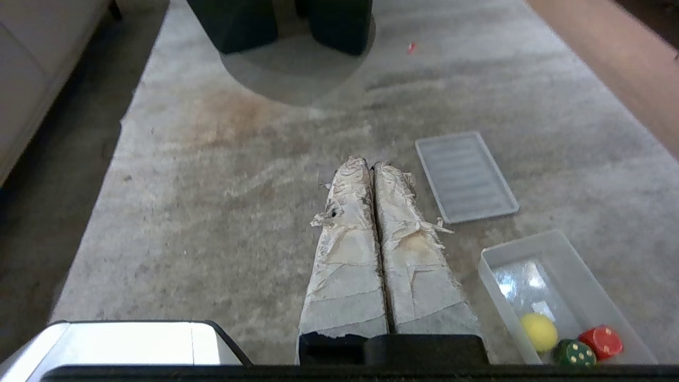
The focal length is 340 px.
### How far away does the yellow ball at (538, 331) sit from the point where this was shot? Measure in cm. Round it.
60

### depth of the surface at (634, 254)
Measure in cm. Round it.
73

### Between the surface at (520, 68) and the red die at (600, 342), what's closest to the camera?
red die at (600, 342)

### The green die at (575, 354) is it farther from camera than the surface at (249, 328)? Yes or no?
no

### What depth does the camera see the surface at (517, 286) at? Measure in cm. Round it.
71

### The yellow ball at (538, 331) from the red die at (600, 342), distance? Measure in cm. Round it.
10

